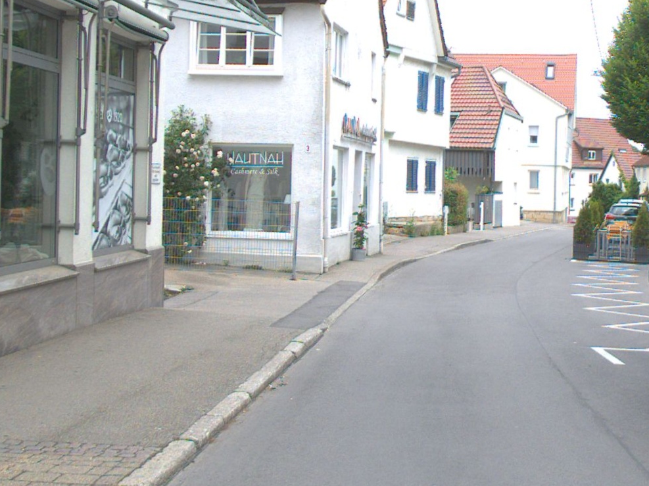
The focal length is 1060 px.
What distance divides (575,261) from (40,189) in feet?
58.9

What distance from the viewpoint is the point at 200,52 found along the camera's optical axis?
20257mm

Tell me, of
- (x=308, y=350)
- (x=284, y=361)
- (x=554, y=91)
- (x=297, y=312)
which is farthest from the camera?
(x=554, y=91)

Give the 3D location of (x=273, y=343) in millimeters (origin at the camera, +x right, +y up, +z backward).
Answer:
(-510, -974, -11057)

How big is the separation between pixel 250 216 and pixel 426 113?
58.3ft

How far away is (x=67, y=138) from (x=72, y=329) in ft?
5.95

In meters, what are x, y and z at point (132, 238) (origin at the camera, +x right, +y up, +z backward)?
(-2.31, 0.06, -13.18)

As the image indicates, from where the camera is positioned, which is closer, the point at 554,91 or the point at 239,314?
the point at 239,314

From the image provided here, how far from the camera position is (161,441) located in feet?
21.5

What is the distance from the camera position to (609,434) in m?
7.02

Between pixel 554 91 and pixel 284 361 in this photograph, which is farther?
pixel 554 91

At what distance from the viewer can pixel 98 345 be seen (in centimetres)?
1016

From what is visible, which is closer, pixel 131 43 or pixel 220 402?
pixel 220 402

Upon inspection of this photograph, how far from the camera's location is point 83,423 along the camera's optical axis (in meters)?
7.10

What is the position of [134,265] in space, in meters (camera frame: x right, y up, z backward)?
(-2.17, -0.24, -12.54)

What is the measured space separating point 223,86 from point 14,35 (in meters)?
11.4

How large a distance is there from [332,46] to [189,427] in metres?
13.9

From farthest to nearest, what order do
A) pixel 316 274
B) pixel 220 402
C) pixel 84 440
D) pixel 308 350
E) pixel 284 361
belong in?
1. pixel 316 274
2. pixel 308 350
3. pixel 284 361
4. pixel 220 402
5. pixel 84 440

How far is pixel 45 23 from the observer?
1086 cm

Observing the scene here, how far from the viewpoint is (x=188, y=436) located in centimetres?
679

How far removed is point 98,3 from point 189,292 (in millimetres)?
7133

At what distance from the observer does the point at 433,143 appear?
38.5 meters

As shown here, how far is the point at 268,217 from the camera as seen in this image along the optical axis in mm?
23323
